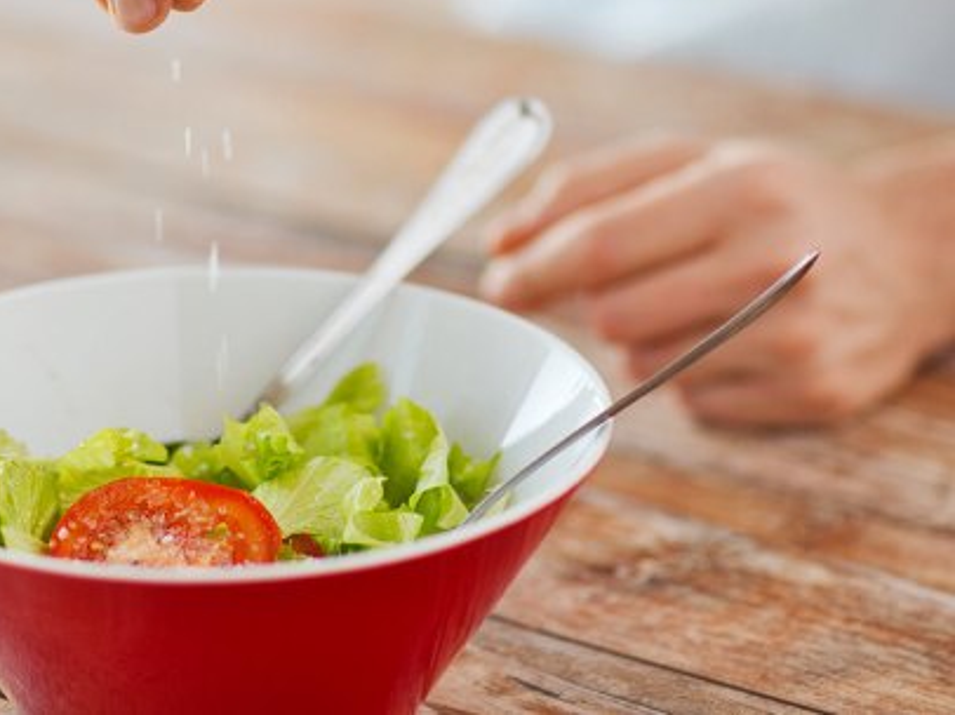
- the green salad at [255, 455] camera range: 33 inches
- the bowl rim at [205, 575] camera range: 28 inches
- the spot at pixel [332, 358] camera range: 35 inches
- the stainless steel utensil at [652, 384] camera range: 31 inches
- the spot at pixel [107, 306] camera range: 35 inches
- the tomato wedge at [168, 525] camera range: 30 inches
